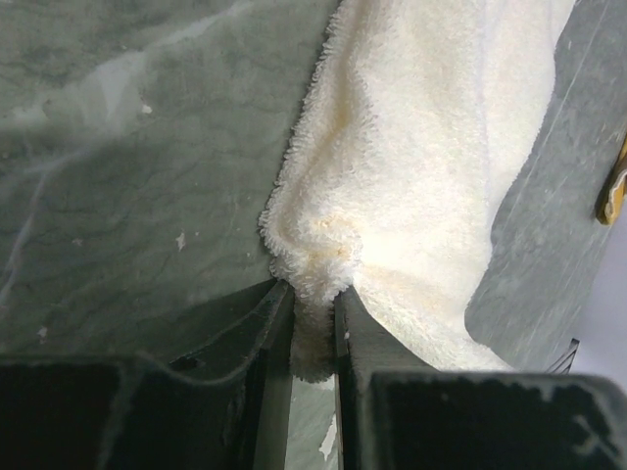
The spot at pixel (614,40) sits 13.0 inches from the camera.
The vector from the spot at pixel (600,143) to the spot at pixel (508,359) has a length of 9.0 inches.
Given the spot at pixel (508,359) and the spot at pixel (457,279), the farther one from the lens is the spot at pixel (508,359).
For the spot at pixel (375,131) versus the spot at pixel (600,143), the deeper object is the spot at pixel (600,143).
From the lens, the spot at pixel (31,320) is about 3.9 inches away.
Straight-line distance, the spot at pixel (31,320) to the spot at pixel (457,279): 6.5 inches.
Measured point to point, the spot at pixel (375,131) and the spot at pixel (614,40) are 12.9 inches apart.
